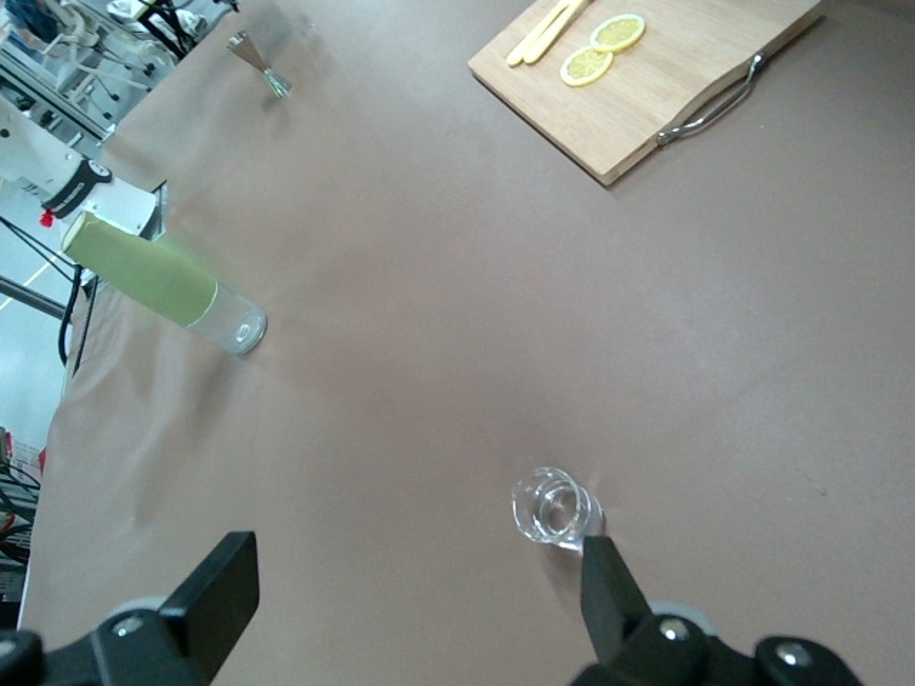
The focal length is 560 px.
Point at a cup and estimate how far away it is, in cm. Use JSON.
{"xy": [558, 513], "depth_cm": 41.2}
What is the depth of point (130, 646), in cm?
9.9
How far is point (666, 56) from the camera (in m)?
0.544
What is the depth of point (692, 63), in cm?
52.4
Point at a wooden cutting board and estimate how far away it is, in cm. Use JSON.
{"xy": [696, 46], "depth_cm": 53.0}
